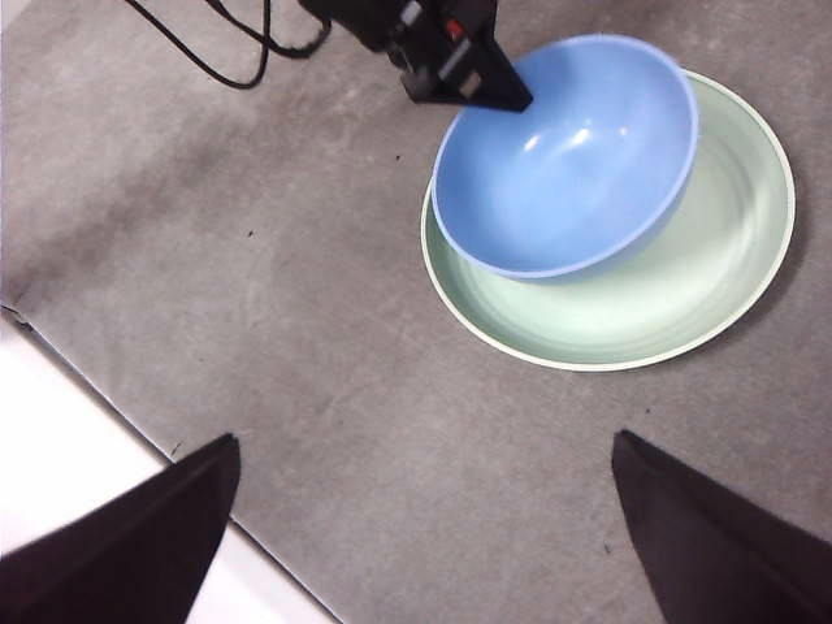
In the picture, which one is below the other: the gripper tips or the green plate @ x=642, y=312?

the gripper tips

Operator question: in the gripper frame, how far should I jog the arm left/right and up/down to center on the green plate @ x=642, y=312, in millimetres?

right by 117 mm, down by 44 mm

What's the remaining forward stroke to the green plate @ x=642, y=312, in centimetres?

19.2 cm

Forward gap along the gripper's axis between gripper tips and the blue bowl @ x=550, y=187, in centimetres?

25.0 cm

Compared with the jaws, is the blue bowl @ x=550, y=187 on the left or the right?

right

